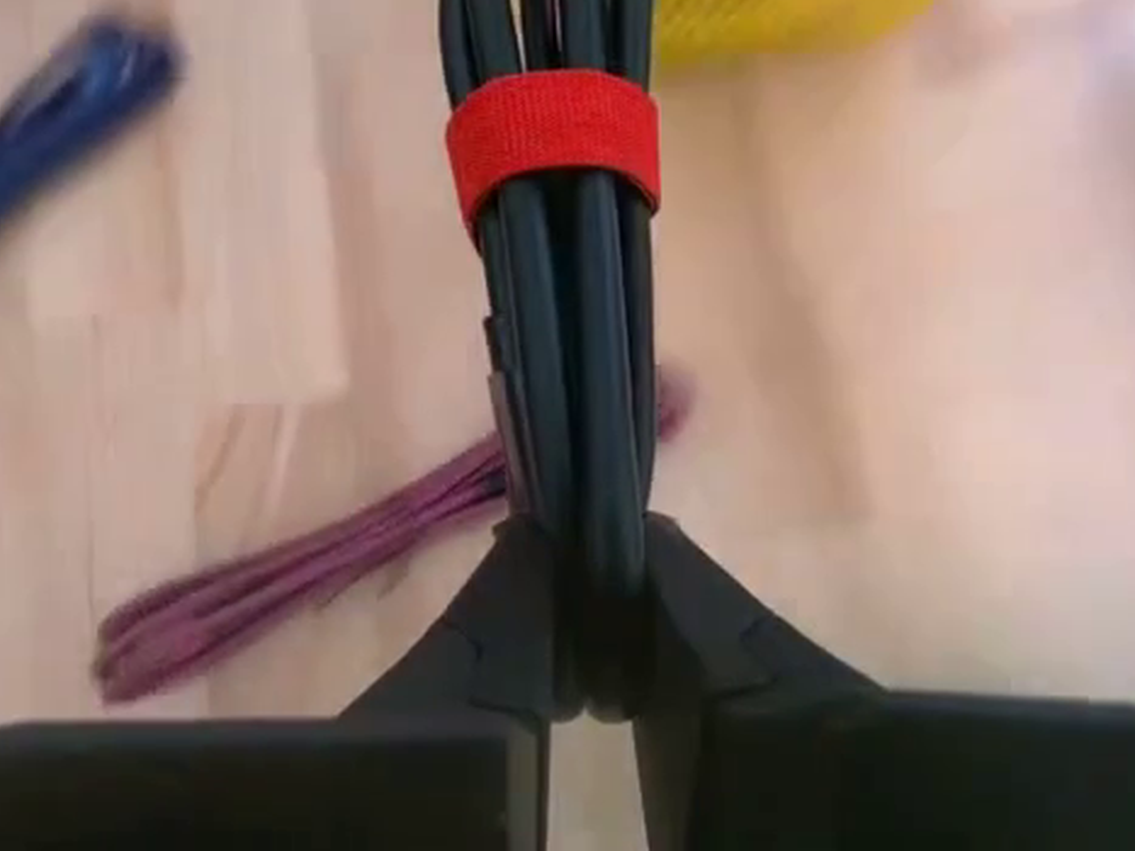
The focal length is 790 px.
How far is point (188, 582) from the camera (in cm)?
21.2
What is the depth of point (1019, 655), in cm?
21.2
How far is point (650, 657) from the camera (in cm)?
8.0
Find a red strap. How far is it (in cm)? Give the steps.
Position in the image: (552, 147)
Edges: (451, 163), (657, 130)
Size in pixels = √((657 − 451)² + (163 − 130)²) = 209 px
True size ≈ 2.8 cm
Depth = focal length × true size / size in pixels = 790 × 2.8 / 209 = 10.6 cm
